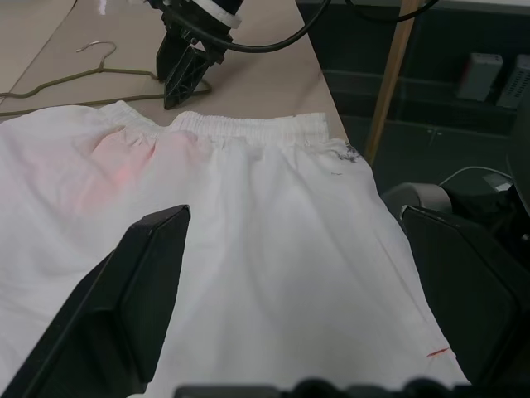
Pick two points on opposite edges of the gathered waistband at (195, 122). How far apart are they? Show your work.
True size ≈ 21.7 cm
Edges: (107, 118), (328, 130)
Apparent size = sqrt((328 - 107)^2 + (130 - 118)^2) = 221 px
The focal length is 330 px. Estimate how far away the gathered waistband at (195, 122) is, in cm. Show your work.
Distance = focal length * true size / apparent size = 330 * 21.7 / 221 = 32.4 cm
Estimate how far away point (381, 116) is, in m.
0.883
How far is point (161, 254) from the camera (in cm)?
7.7
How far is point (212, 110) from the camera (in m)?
0.347
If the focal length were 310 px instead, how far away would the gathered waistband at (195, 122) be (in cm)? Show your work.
Distance = focal length * true size / apparent size = 310 * 21.7 / 221 = 30.4 cm
